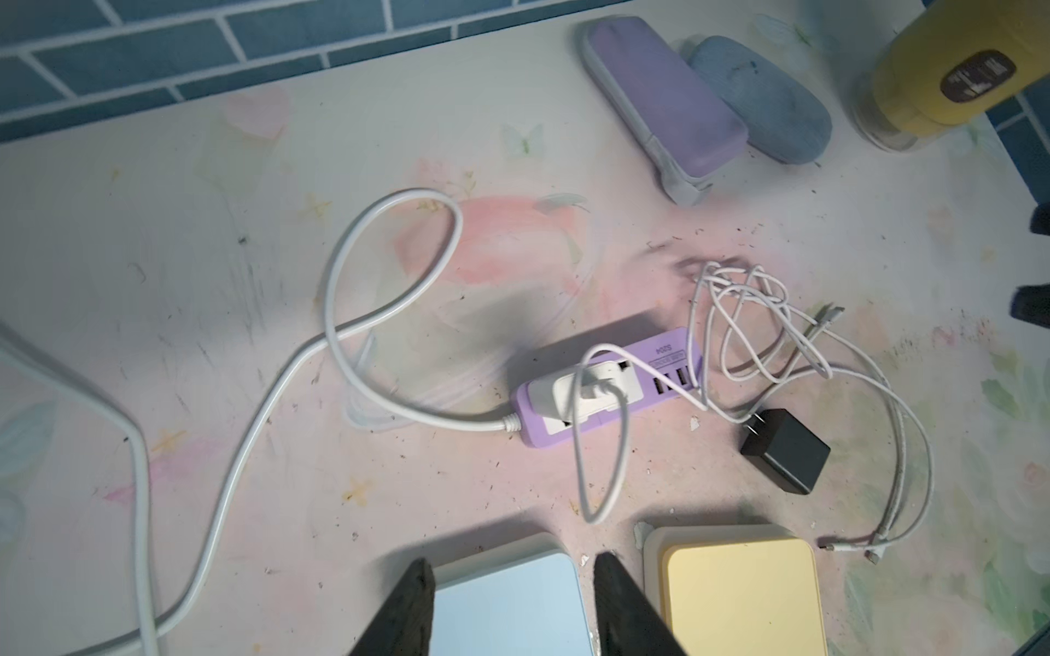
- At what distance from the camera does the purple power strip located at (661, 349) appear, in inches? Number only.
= 11.7
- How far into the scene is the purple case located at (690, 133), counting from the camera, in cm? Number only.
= 31.8
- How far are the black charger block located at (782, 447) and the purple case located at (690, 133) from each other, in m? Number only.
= 0.261
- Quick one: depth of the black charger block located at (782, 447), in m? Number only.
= 0.305
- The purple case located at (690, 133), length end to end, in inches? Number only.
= 6.7
